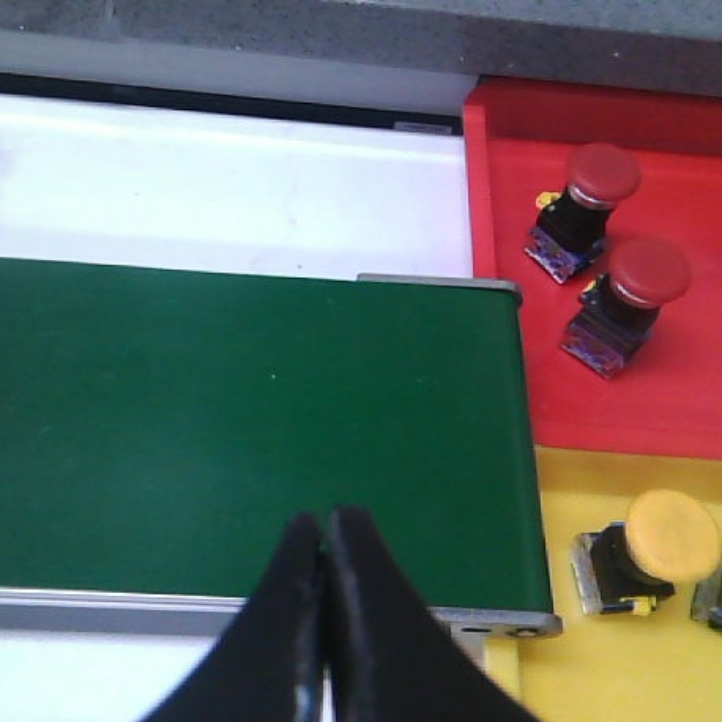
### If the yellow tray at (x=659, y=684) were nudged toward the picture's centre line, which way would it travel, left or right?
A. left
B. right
A

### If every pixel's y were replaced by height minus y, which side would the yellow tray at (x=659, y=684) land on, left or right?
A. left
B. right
B

